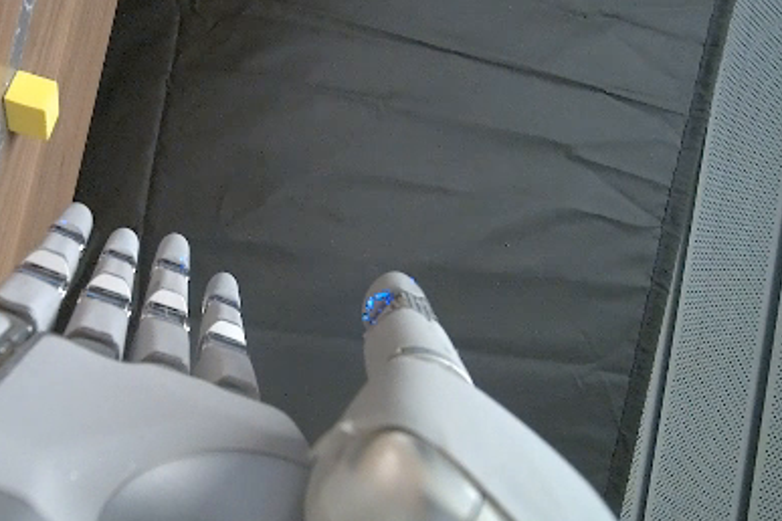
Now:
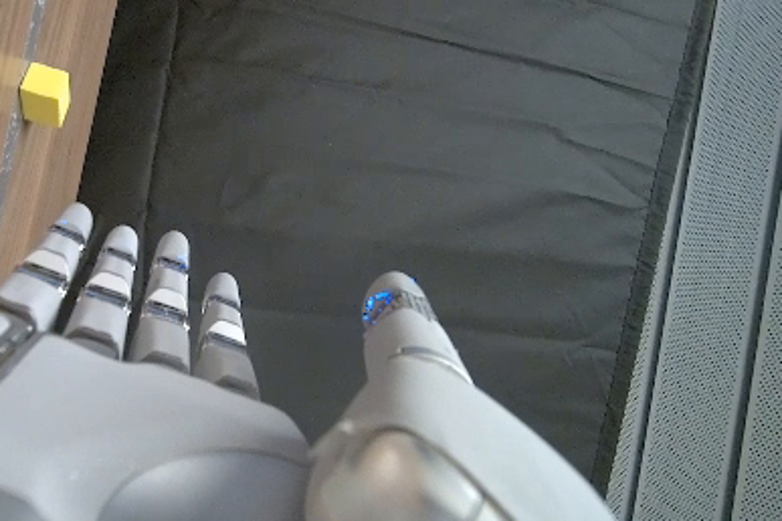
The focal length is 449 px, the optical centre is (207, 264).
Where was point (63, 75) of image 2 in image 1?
[53, 85]
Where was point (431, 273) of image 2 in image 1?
[438, 291]
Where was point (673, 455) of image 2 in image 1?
[684, 479]
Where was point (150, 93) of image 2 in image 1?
[149, 103]
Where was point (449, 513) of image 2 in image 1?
on the gripper
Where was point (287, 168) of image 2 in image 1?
[290, 181]
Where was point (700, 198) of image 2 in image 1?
[711, 216]
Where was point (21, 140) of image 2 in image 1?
[5, 153]
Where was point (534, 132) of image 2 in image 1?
[545, 148]
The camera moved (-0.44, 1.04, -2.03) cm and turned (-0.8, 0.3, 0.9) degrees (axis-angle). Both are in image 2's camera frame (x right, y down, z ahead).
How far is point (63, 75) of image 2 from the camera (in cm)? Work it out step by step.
Match in image 1: (53, 85)
Lens distortion: small, but non-square pixels can throw off triangulation
Depth ≈ 30.5 cm
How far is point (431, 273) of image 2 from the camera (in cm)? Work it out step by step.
Match in image 1: (438, 291)
Lens distortion: small
With the camera's turn undone = (438, 291) rotated by (0.8, -0.3, -0.9) degrees = (435, 281)
Disparity in y = 281 − 273 = 8 px, too small to triangulate
Depth ≈ 62.5 cm
